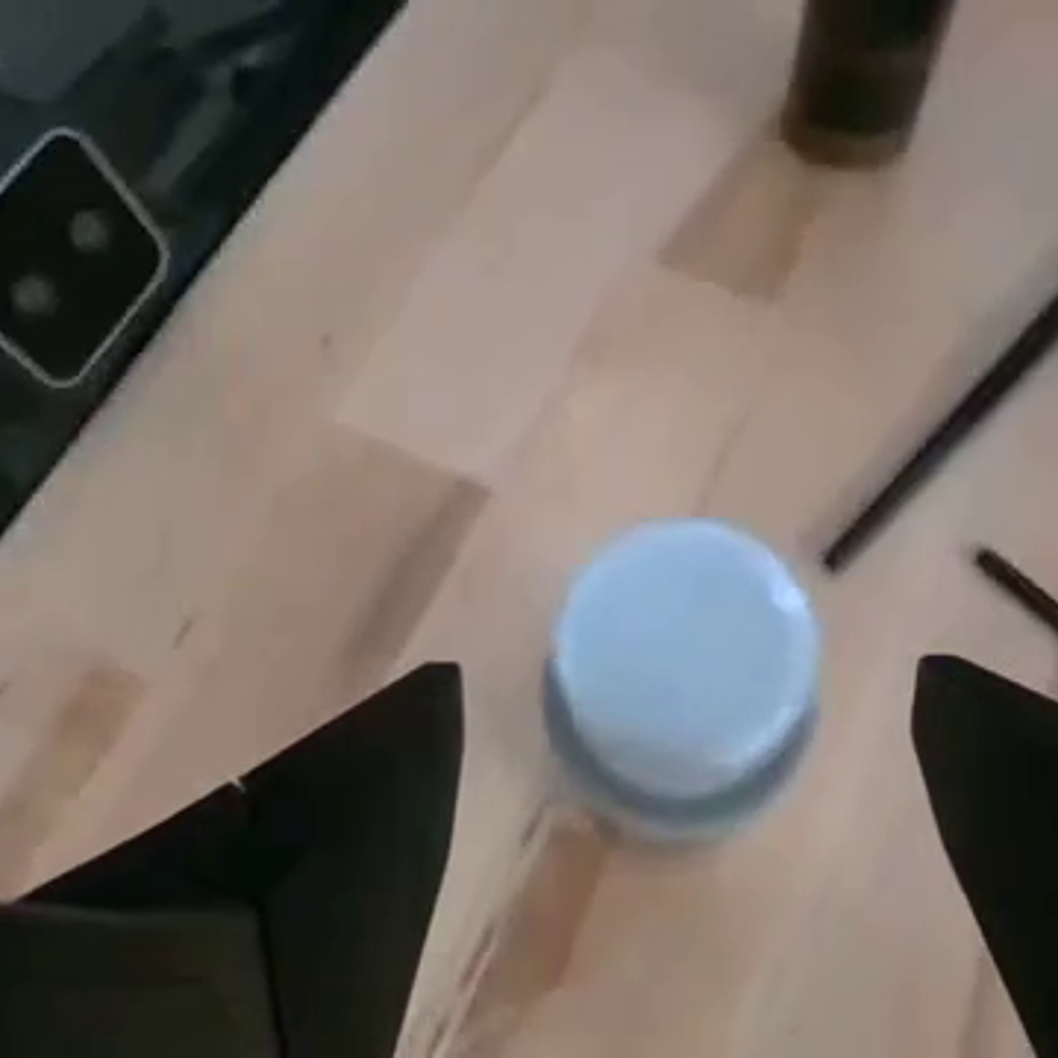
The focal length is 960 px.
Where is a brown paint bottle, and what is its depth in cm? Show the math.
Pixel: (862, 101)
Opposite edges: (794, 61), (923, 90)
Apparent span = sqrt((923 - 794)^2 + (90 - 61)^2) = 132 px
Real span: about 3.1 cm
Distance = focal length * real span / apparent span = 960 * 3.1 / 132 = 22.5 cm
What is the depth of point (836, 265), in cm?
23.1
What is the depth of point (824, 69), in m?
0.22
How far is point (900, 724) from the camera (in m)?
0.19
